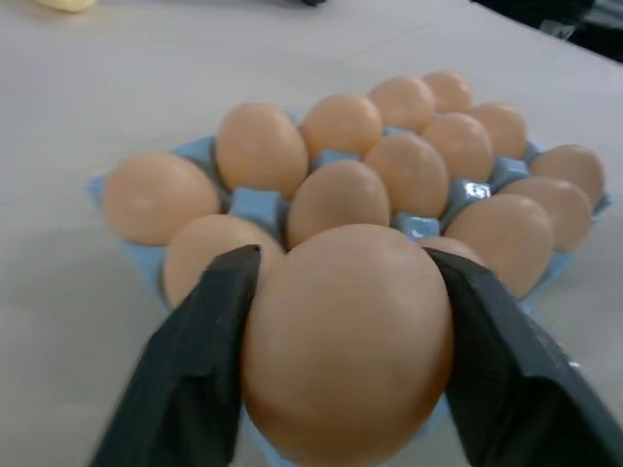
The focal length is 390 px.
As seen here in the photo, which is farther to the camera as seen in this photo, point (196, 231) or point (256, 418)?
point (196, 231)

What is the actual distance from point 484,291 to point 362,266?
0.076 ft

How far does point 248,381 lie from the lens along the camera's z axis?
7.0cm

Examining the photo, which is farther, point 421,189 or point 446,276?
point 421,189

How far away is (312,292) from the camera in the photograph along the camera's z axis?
0.071 meters

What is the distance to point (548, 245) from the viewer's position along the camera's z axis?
0.148m

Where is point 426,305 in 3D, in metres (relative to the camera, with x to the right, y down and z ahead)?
(0.022, 0.013, 0.072)

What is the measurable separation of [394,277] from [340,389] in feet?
0.074

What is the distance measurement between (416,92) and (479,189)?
0.067 meters

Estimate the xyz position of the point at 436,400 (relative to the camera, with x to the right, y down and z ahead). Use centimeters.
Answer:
(2.4, 3.2, 7.2)

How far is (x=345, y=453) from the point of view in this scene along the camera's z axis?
6.6 centimetres

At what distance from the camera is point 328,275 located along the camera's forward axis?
72 millimetres

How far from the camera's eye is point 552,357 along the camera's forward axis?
0.060m

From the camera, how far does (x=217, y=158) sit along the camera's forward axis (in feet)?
0.534

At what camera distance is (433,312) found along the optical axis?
0.072 metres

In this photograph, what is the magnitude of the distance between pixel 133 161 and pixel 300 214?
6.5 cm

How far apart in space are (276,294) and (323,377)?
0.71 inches

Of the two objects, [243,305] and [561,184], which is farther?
[561,184]

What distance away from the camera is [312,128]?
182mm

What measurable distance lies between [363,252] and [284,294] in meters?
0.017

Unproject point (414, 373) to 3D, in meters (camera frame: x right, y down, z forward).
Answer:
(0.018, 0.024, 0.066)
